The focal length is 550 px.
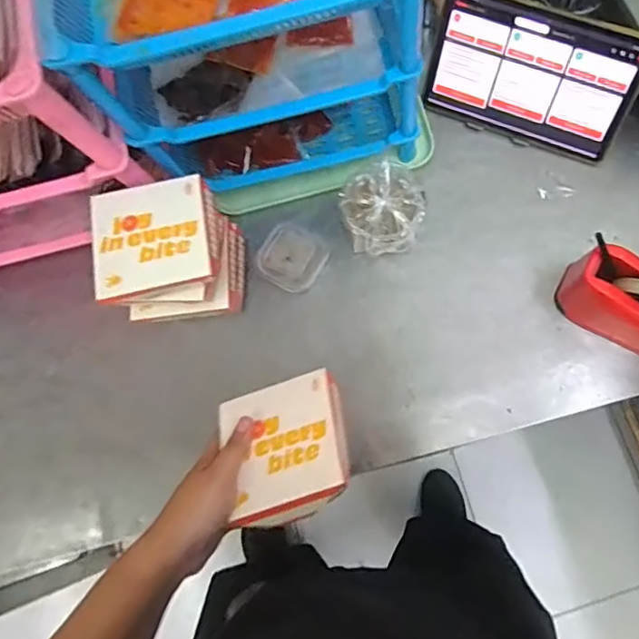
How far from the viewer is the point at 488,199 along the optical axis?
0.693 m

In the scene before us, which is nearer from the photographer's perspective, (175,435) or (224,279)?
(224,279)

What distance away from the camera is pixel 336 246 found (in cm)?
71.4

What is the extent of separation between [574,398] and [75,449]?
1.936 feet

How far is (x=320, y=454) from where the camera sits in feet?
1.622

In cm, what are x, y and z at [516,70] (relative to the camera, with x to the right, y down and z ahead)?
(24.8, -31.3, 63.9)

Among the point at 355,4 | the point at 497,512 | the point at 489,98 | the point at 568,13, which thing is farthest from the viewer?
the point at 497,512

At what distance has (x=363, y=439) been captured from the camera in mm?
667

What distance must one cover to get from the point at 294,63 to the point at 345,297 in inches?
11.22

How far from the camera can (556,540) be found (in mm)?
1318

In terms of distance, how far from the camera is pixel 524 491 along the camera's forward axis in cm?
133.2

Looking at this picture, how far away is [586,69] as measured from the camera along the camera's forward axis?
59.9 cm

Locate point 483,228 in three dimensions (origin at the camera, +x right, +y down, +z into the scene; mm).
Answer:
(212, -117, 686)

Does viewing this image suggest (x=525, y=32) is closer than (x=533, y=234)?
Yes

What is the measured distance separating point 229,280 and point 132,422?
0.212 m

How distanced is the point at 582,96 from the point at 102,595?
0.691 meters

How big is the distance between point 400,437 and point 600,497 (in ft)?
2.927

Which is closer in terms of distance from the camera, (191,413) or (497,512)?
(191,413)

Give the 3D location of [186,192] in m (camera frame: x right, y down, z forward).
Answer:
(-0.130, -0.127, 0.557)

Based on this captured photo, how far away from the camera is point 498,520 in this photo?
1.335m

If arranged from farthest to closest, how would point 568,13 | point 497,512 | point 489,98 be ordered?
point 497,512 > point 489,98 > point 568,13

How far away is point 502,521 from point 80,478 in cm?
98.0

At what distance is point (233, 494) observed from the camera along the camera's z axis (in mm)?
508
